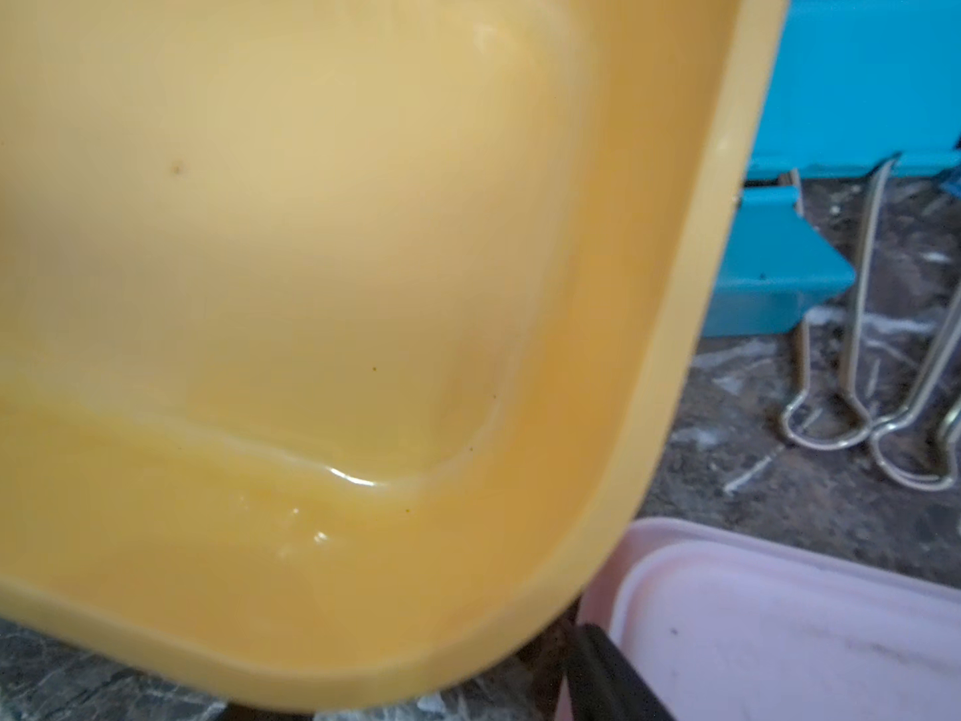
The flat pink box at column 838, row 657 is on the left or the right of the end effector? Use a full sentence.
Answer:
Relative to the gripper, the flat pink box at column 838, row 657 is on the right.
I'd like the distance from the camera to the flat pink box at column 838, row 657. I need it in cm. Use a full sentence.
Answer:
The estimated depth of the flat pink box at column 838, row 657 from the camera is 8.8 cm.
